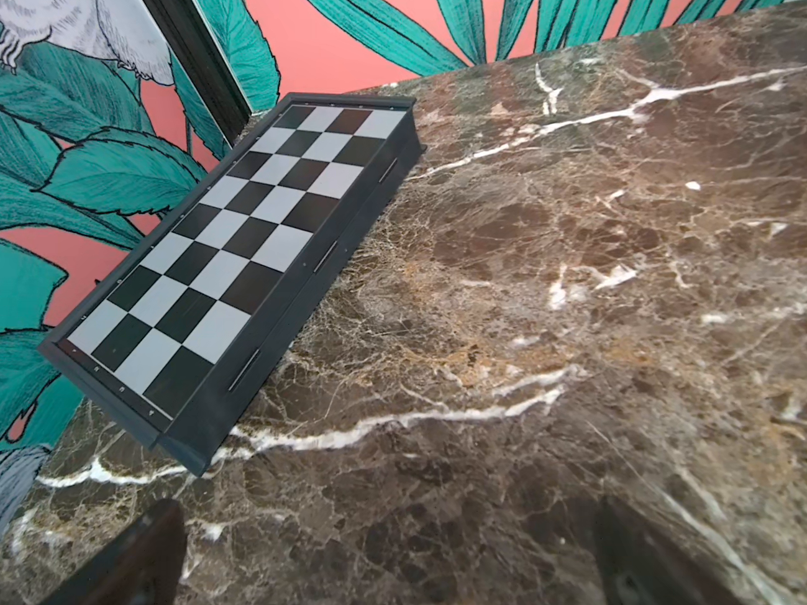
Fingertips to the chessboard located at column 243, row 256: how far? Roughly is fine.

18cm

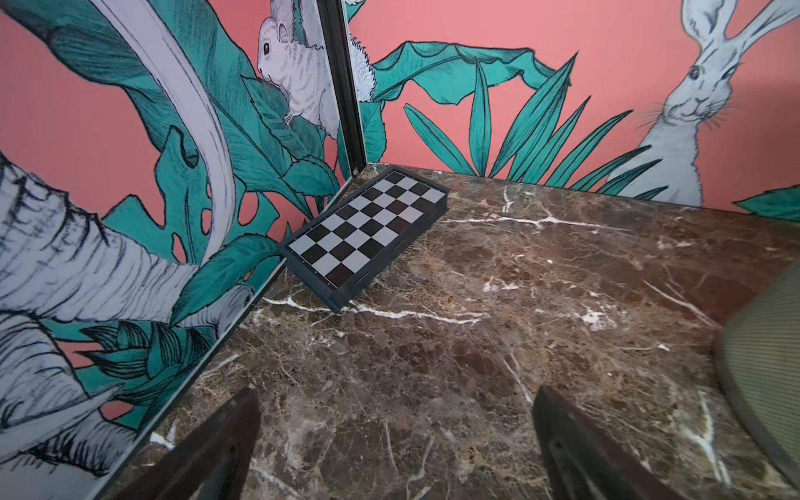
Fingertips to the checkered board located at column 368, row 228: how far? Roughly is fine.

31cm

